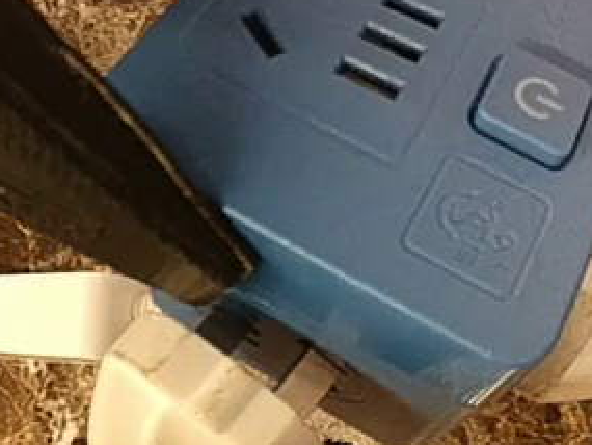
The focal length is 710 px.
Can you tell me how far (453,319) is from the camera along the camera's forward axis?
0.226ft

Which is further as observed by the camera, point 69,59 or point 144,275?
point 144,275

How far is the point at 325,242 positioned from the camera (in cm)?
7.2

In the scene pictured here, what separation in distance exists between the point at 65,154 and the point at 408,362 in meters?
0.042

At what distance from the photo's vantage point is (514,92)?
0.078m

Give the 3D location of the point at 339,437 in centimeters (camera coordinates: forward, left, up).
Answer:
(23.7, -1.6, -7.3)

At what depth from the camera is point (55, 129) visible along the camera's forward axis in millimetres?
65

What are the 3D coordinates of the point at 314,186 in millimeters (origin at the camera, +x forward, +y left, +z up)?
(75, -2, 4)

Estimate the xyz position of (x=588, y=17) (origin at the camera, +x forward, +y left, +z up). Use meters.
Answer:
(0.087, -0.039, 0.026)

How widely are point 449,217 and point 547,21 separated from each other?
32 mm

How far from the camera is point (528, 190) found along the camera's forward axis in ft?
0.247

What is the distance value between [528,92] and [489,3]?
16mm

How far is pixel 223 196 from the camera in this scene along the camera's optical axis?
0.074 meters

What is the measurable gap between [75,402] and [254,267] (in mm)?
238

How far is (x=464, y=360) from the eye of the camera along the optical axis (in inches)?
2.78

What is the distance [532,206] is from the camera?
0.075m

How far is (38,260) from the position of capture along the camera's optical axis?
31.9cm
